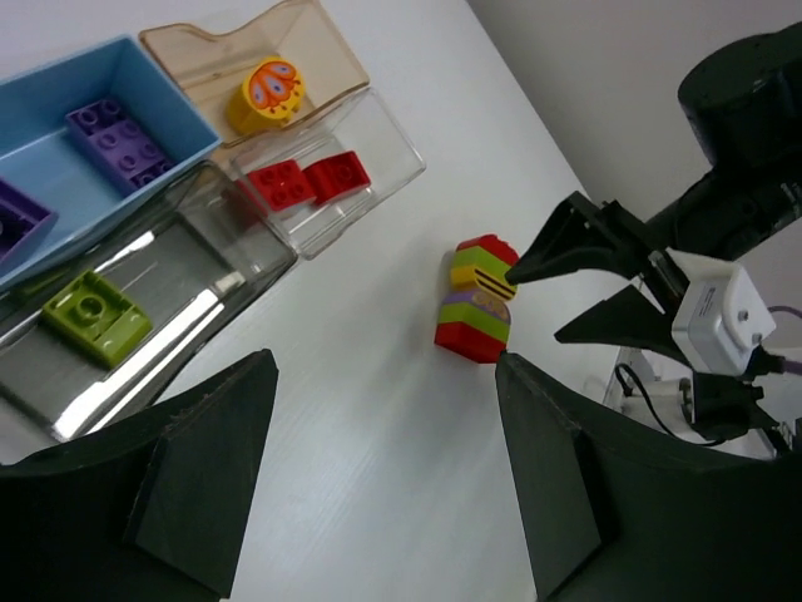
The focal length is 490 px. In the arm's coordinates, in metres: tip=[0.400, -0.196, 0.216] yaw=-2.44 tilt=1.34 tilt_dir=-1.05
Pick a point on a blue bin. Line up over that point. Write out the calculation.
Blue bin: pixel (43, 163)
Going straight down, the gripper lands at: (194, 440)
Offset right in the picture ≈ -0.113 m
Offset up in the picture ≈ 0.148 m
Picture right, in the arm's axes = (cos(yaw), sin(yaw)) = (cos(-2.44), sin(-2.44)) = (-0.764, -0.645)
Picture up, in the arm's axes = (-sin(yaw), cos(yaw)) = (0.645, -0.764)
Move = offset right × picture right + offset up × picture up = -0.113 × (-0.764, -0.645) + 0.148 × (0.645, -0.764) = (0.182, -0.040) m
Target = tip + move = (0.400, -0.196) + (0.182, -0.040) = (0.582, -0.236) m
Distance to move = √(0.182² + (-0.040)²) = 0.186 m
Lined up before the move (within 0.02 m)? 0.186 ≥ 0.02, so no
